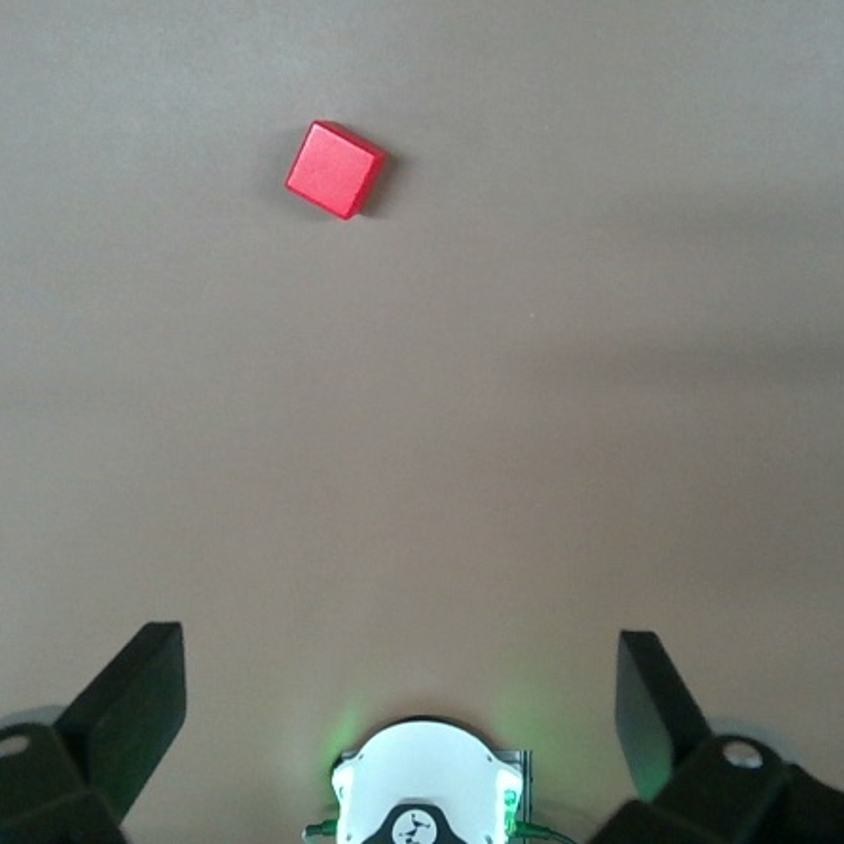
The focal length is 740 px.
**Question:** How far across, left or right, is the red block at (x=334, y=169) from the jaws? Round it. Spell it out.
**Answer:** Left: seven centimetres.

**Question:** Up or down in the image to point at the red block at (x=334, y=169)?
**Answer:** Up.

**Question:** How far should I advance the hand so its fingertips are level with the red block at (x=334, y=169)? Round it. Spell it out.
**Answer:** Thirty-five centimetres.

